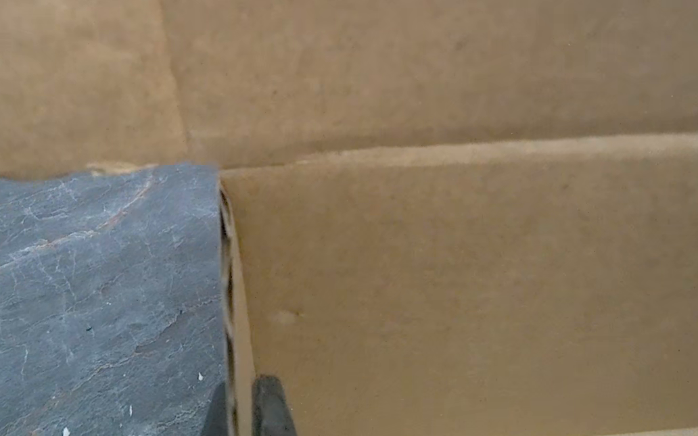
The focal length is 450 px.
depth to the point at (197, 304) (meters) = 0.291
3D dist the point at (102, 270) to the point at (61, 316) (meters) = 0.041
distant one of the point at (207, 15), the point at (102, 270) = point at (102, 270)
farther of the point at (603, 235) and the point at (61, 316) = point at (61, 316)
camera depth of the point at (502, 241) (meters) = 0.113
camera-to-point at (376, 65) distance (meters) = 0.068
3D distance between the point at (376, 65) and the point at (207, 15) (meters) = 0.026
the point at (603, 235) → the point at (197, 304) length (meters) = 0.236
